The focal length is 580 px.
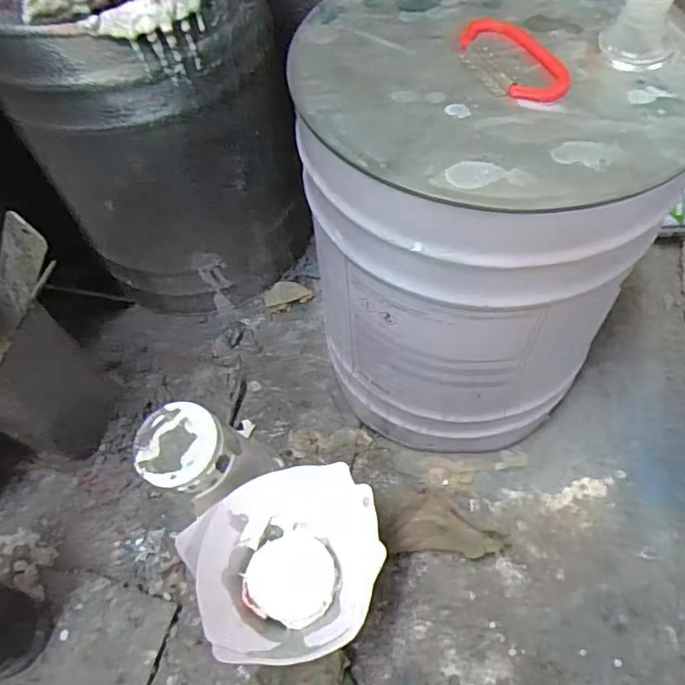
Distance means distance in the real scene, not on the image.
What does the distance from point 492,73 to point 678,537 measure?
0.43 meters

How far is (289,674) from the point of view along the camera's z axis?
0.47 meters

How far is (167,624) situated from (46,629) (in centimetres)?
9.7

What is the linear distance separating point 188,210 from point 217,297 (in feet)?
0.46

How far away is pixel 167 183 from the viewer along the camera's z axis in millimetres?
517

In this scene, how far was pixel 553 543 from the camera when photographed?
52.7 centimetres

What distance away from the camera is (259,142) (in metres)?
0.55

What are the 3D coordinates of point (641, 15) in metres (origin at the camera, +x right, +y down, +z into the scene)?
(0.183, -0.200, 0.341)

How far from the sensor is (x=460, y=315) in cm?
37.3

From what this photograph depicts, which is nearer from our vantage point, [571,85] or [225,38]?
[571,85]

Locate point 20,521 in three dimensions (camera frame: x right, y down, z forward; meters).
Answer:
(-0.308, 0.171, 0.572)

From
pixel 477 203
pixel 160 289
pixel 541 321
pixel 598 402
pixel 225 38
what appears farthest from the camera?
pixel 160 289

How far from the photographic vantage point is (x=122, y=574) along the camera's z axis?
53.4 cm

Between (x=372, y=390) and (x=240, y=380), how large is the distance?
0.16m

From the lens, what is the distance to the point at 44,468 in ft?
1.95

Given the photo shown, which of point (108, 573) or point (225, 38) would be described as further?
point (108, 573)

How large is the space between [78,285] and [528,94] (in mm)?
495

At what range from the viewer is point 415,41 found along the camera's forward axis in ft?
1.24

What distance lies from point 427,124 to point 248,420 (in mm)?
366

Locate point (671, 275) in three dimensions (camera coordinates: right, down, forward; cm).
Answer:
(38.3, -7.8, 65.6)

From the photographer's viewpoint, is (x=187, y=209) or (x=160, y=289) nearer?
(x=187, y=209)

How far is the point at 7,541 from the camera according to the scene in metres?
0.56

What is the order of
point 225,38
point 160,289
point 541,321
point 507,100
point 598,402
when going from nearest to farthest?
1. point 507,100
2. point 541,321
3. point 225,38
4. point 598,402
5. point 160,289
